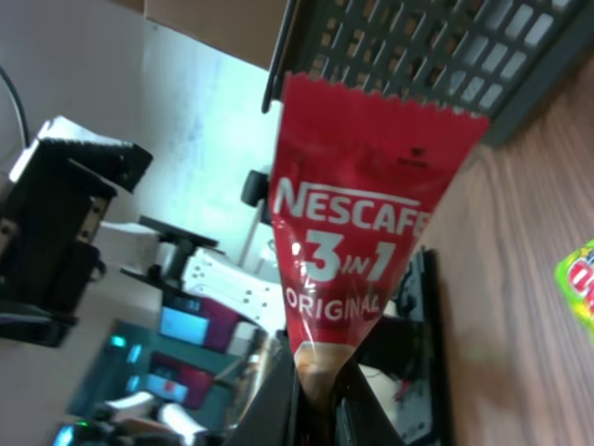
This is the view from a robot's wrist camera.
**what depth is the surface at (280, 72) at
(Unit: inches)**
That's 16.2 in.

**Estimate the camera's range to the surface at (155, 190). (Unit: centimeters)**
321.0 cm, roughly.

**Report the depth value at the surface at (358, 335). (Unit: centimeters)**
Looks like 7.4 cm.

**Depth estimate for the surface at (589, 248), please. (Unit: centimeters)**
Depth: 25.6 cm.

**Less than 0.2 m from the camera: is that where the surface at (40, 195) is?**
no

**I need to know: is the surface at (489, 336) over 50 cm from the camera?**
no

